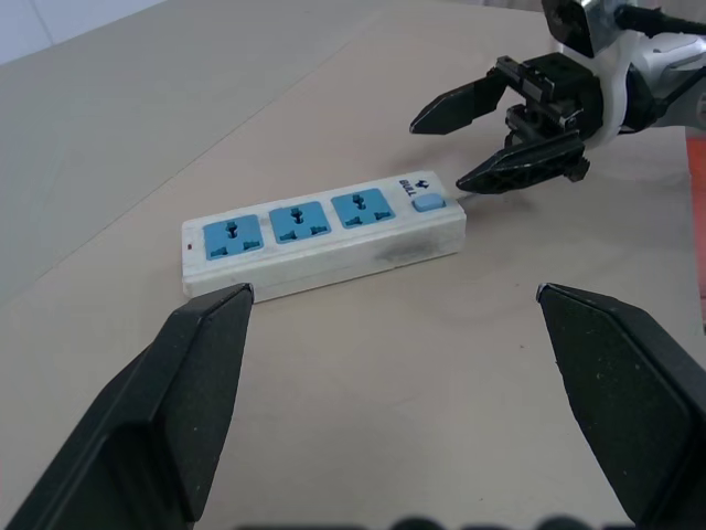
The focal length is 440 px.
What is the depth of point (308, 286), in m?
0.27
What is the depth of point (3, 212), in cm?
34.6
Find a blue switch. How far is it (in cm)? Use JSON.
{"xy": [432, 201], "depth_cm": 27.9}
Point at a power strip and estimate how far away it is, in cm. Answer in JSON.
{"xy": [292, 245], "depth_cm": 26.0}
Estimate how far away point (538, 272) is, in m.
0.28
